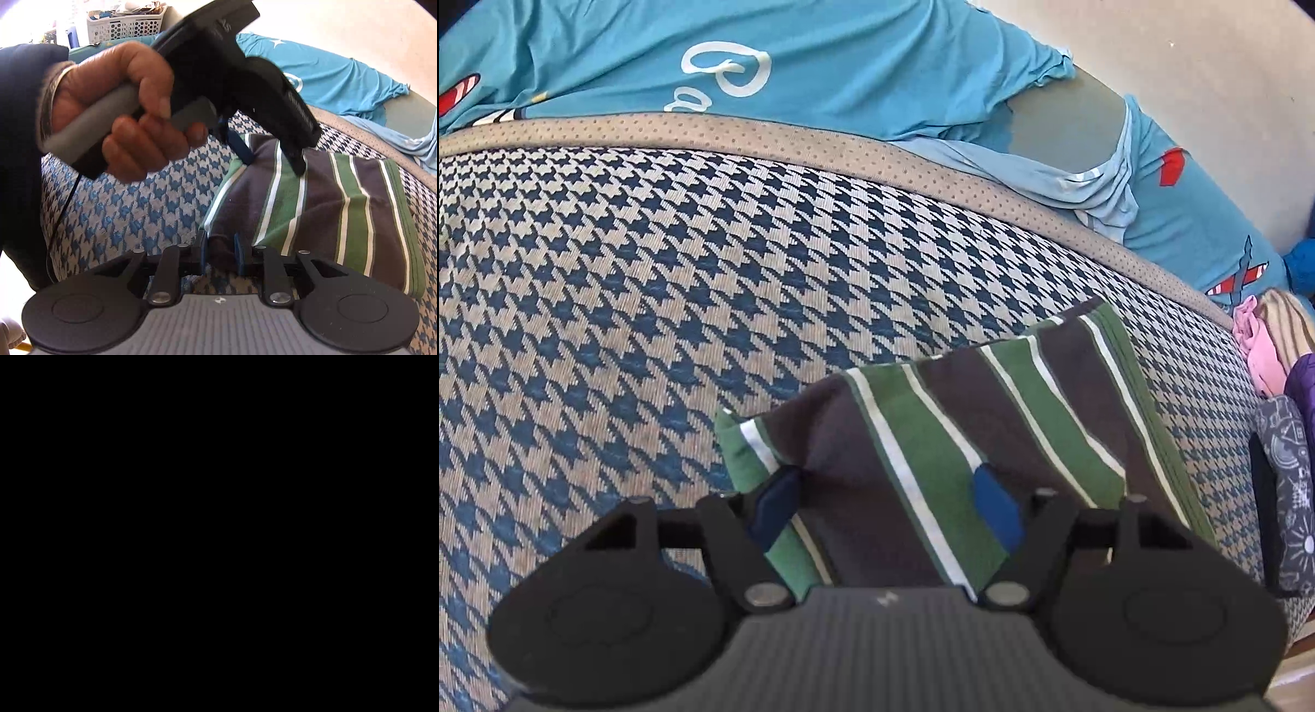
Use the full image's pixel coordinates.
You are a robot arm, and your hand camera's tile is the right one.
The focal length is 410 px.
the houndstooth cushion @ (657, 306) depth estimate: 18 cm
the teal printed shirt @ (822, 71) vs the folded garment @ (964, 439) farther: the teal printed shirt
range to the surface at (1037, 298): 29 cm
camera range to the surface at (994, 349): 21 cm
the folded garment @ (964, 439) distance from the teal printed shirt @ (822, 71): 29 cm
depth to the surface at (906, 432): 17 cm
